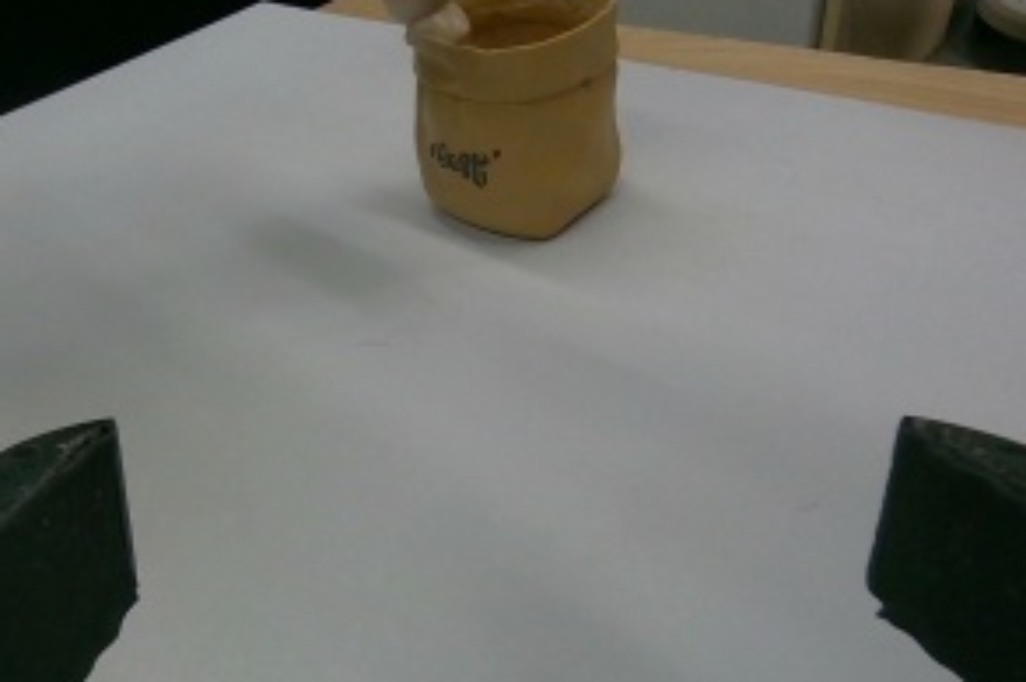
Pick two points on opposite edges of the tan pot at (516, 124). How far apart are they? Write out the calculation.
Real span ~ 7.4 cm
Edges: (418, 108), (614, 108)
Span in pixels = 614 - 418 = 196 px
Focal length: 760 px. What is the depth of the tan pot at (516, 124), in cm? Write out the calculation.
Depth = focal length * real span / span in pixels = 760 * 7.4 / 196 = 28.7 cm
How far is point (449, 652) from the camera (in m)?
0.181
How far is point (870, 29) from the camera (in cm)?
136.5
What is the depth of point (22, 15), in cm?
71.1
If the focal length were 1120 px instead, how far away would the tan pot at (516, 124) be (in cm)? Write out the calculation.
Depth = focal length * real span / span in pixels = 1120 * 7.4 / 196 = 42.3 cm
